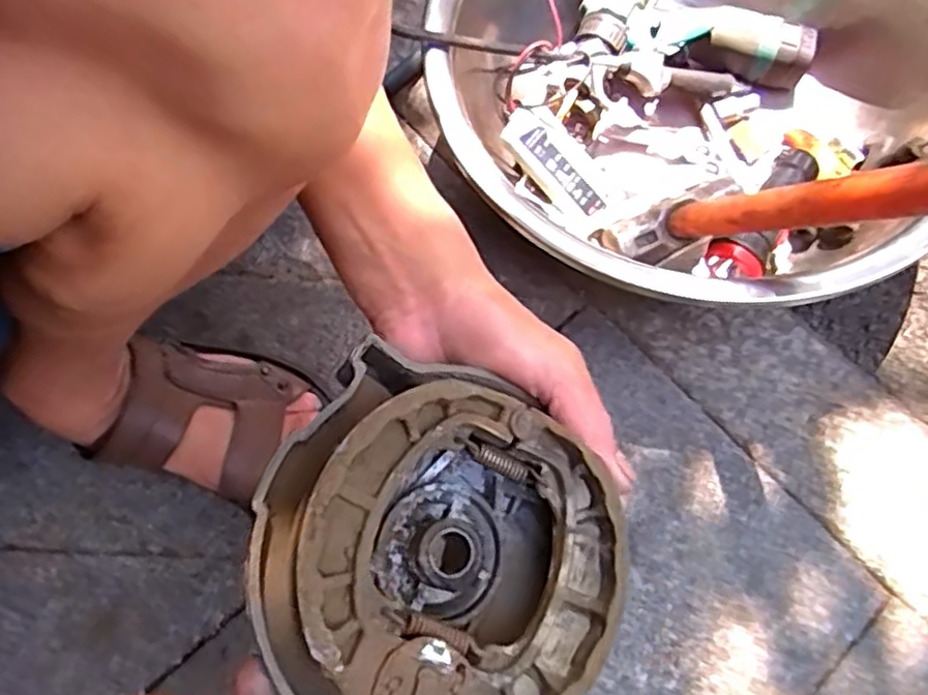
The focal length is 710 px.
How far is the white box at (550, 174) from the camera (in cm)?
58.8
